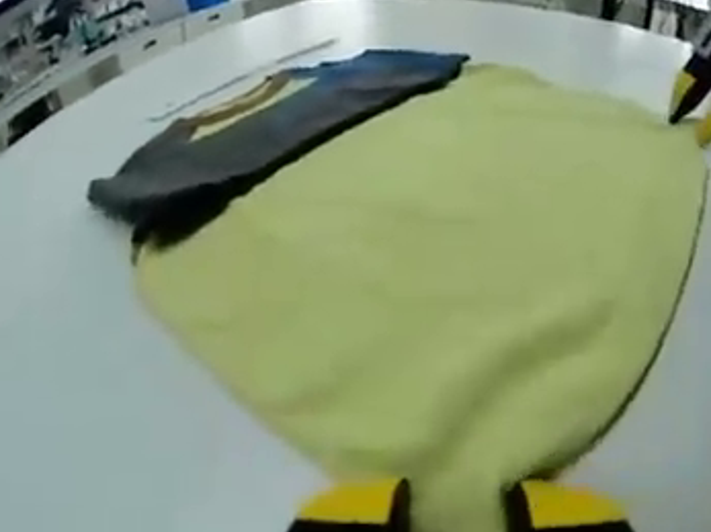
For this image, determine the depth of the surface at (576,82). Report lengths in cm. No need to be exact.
35
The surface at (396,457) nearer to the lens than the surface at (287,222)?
yes
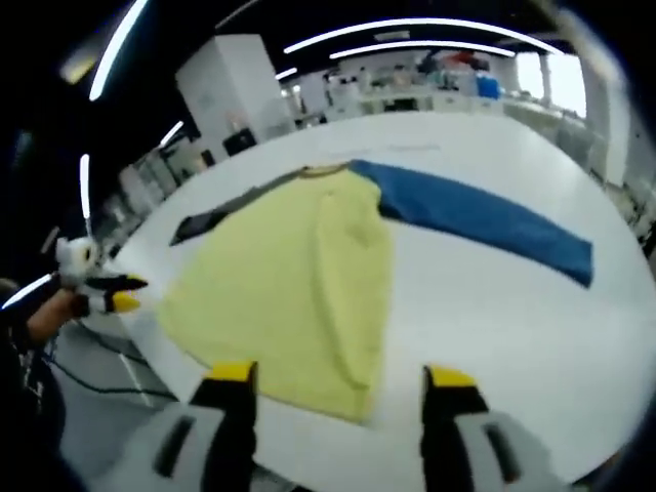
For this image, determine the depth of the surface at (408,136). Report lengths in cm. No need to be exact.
49
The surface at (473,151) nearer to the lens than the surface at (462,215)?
no
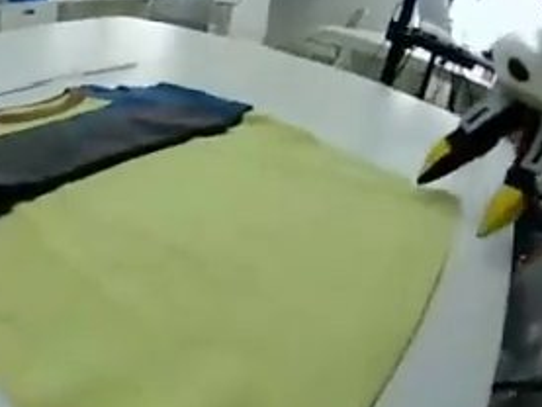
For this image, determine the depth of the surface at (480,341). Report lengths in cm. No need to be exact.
22
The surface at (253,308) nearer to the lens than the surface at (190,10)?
yes
